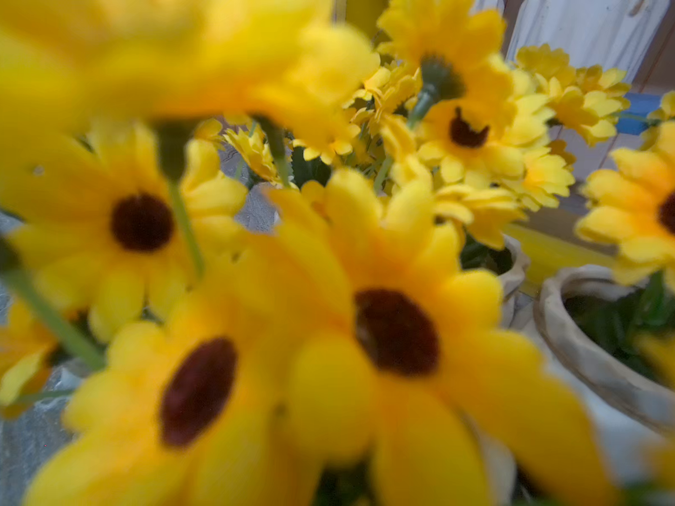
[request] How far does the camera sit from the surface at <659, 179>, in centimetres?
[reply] about 10.8cm
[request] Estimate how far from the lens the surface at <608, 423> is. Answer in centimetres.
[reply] about 10.6cm
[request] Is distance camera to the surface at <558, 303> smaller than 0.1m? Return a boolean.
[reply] false
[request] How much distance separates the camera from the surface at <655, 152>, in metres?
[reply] about 0.111m
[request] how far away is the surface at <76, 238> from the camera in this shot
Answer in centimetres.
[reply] about 8.0cm
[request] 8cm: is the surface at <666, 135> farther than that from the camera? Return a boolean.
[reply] true
